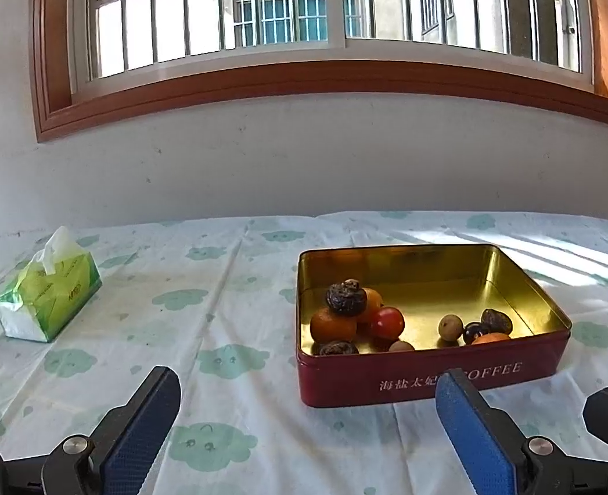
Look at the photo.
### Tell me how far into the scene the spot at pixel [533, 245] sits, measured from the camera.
Around 49.3cm

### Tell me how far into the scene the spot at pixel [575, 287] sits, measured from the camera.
Around 37.0cm

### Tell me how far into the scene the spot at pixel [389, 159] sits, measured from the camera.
Around 71.3cm

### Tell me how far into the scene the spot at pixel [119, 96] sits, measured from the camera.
Around 67.5cm

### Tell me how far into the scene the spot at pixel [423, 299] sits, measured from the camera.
Around 37.6cm

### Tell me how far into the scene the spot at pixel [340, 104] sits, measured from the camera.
Around 67.7cm

